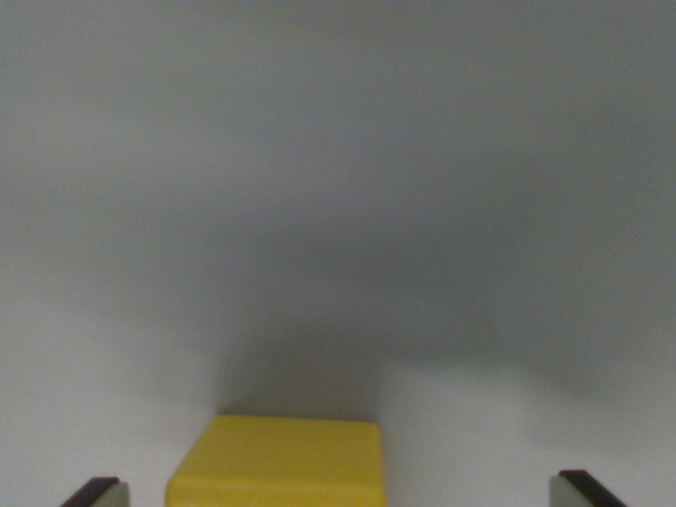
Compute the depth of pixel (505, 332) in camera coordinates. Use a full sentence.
Relative to the camera, pixel (505, 332) sits at a depth of 17.0 centimetres.
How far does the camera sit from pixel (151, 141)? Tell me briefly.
Measured from the camera, pixel (151, 141) is 16.9 centimetres away.
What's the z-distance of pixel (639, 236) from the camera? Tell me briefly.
The picture puts pixel (639, 236) at a depth of 16.8 centimetres.
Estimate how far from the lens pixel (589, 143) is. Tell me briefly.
Along the camera's viewing axis, pixel (589, 143) is 16.7 centimetres out.
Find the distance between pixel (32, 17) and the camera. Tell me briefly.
The camera depth at pixel (32, 17) is 16.7 centimetres.
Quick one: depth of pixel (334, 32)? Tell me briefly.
In camera coordinates, pixel (334, 32) has a depth of 16.7 centimetres.
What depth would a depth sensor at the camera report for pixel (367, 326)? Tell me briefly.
Pixel (367, 326) has a depth from the camera of 17.0 centimetres.
